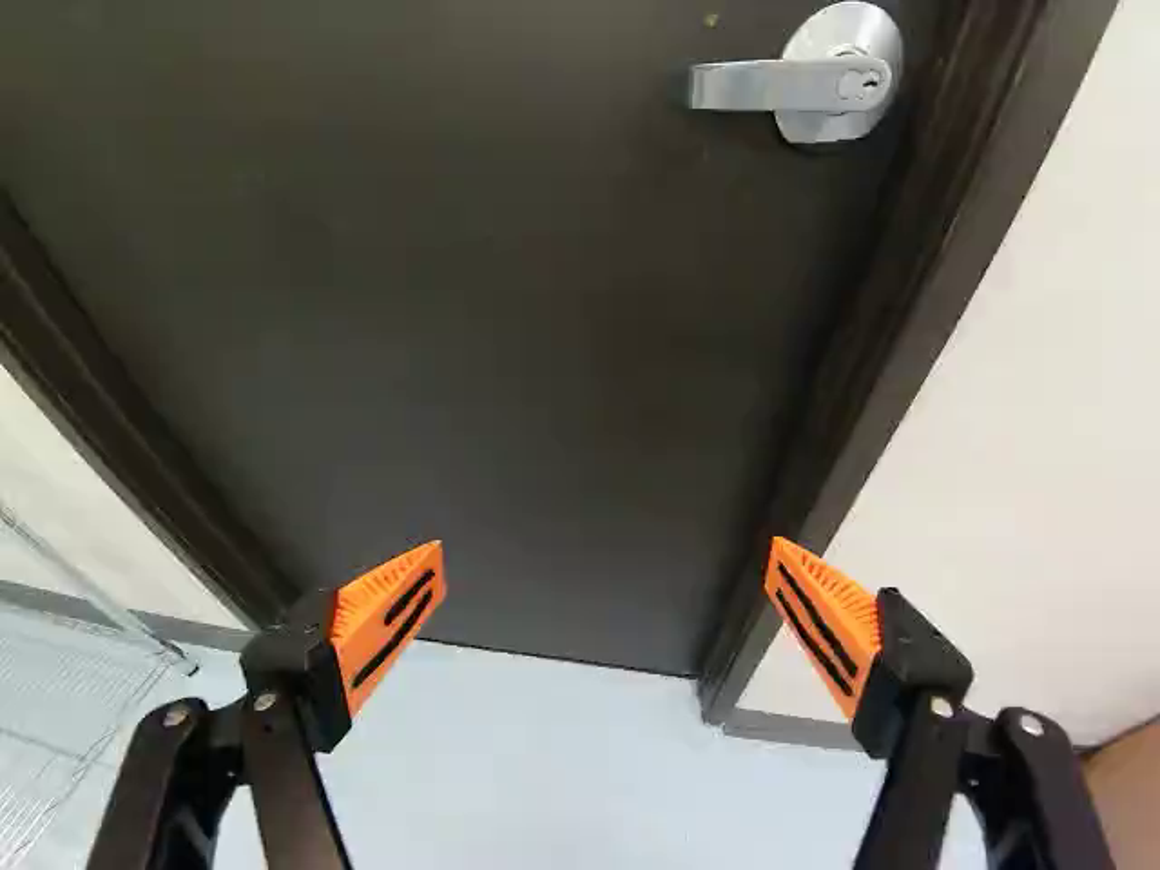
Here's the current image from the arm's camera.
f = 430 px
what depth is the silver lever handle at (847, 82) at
10.3 in
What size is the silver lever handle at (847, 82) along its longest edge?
4.8 in
